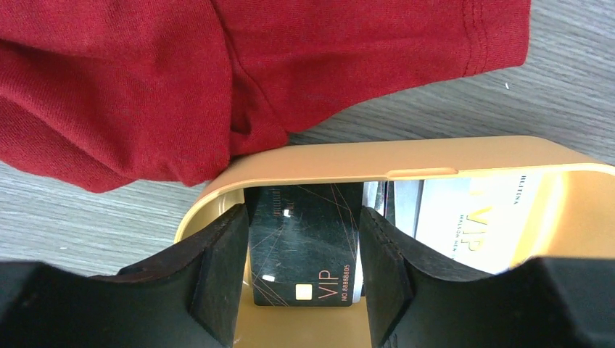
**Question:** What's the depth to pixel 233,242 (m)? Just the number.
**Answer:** 0.12

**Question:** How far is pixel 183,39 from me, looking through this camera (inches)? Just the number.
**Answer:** 4

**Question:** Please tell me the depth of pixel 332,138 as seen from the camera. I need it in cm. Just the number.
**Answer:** 15

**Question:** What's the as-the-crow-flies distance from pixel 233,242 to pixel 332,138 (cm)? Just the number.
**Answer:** 7

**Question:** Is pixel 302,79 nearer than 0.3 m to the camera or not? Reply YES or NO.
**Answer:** YES

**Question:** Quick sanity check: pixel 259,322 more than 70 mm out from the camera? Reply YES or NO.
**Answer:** YES

